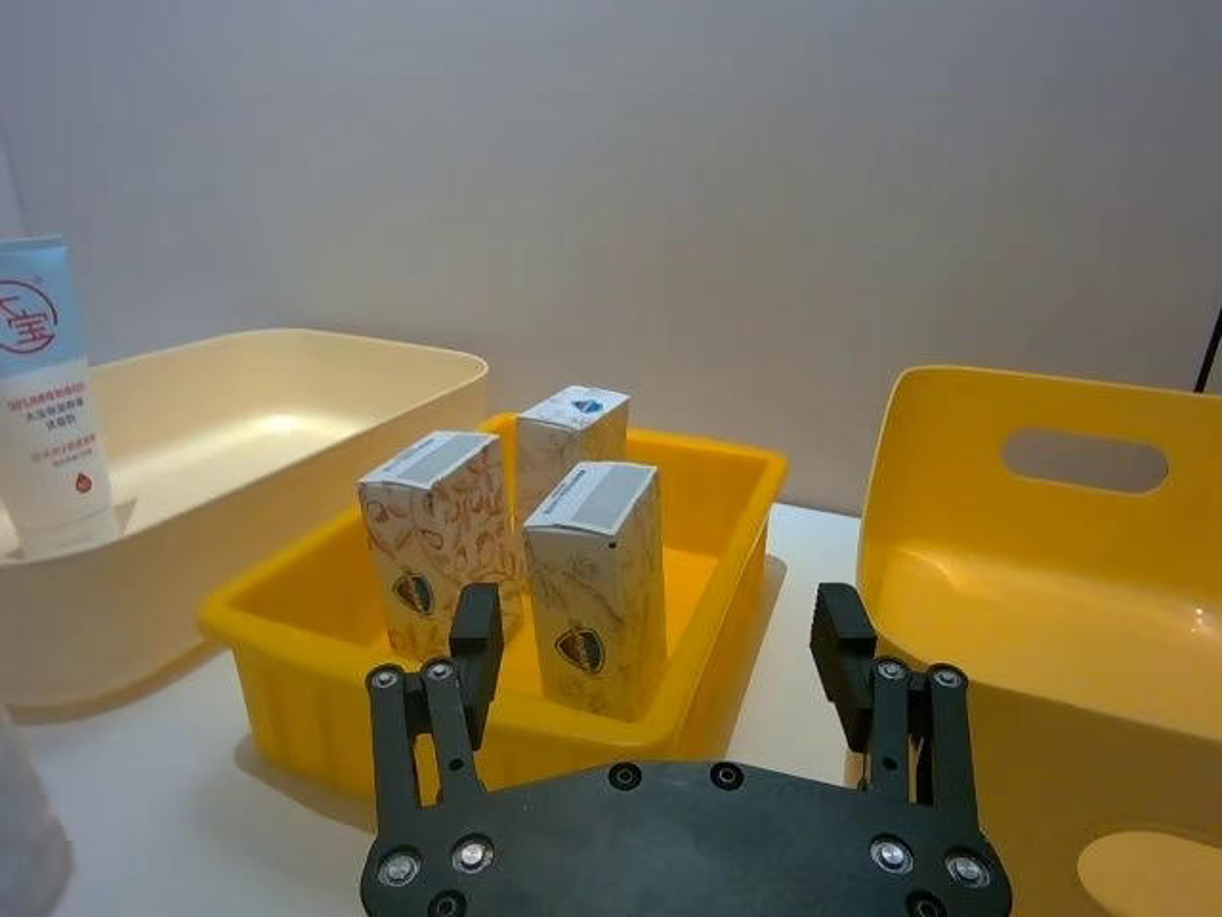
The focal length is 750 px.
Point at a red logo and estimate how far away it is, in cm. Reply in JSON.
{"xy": [27, 314], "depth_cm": 39.0}
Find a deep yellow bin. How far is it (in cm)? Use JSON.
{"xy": [319, 702], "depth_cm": 25.9}
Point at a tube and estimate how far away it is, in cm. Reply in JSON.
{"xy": [52, 459], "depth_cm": 40.1}
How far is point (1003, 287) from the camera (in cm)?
42.7
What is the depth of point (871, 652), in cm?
15.6
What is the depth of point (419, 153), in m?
0.536
